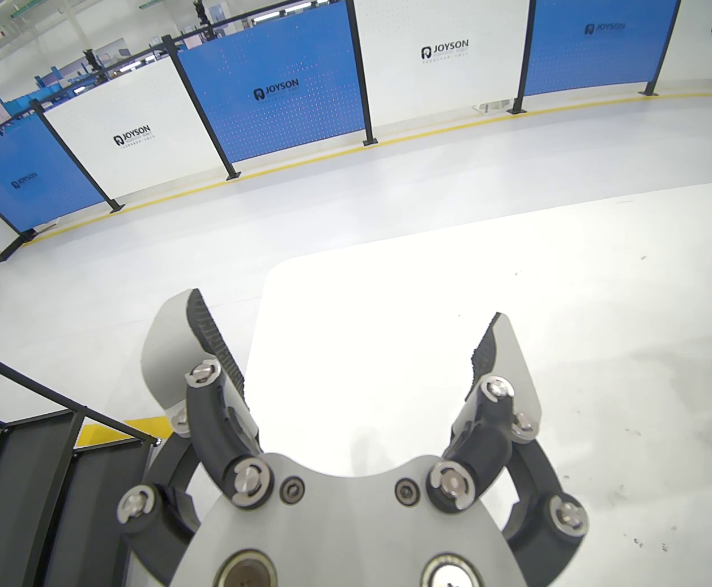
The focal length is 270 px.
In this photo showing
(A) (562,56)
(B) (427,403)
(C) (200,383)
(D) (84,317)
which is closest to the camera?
(C) (200,383)

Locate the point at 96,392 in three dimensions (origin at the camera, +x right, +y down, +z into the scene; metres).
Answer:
(-1.294, 0.490, 1.221)

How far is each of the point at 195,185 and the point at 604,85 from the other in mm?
4162

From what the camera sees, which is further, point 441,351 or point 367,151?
point 367,151

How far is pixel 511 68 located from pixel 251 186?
251.0cm

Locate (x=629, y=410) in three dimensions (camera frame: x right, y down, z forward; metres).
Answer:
(0.263, 0.112, 0.242)

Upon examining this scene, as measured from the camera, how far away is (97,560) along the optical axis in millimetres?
586

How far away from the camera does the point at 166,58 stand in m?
2.027

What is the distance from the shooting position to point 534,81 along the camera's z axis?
238.9 centimetres

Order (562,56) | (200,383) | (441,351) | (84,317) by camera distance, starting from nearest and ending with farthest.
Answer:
(200,383) → (441,351) → (84,317) → (562,56)

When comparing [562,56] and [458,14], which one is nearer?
[458,14]

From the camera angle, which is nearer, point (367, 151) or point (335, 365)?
point (335, 365)

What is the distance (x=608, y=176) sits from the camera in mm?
1689

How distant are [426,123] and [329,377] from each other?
2.889 m

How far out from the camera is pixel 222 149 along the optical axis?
2534 millimetres

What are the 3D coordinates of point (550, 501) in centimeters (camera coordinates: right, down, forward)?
(5.1, 5.4, 6.6)

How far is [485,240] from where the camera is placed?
1.438ft

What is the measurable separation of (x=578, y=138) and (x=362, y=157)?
5.676ft

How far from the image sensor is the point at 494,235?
1.458 feet

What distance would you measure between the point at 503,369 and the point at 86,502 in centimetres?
120.3

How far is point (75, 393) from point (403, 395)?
1.806m

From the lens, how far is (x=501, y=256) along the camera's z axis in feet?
1.345

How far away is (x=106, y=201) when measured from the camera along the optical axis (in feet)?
9.175
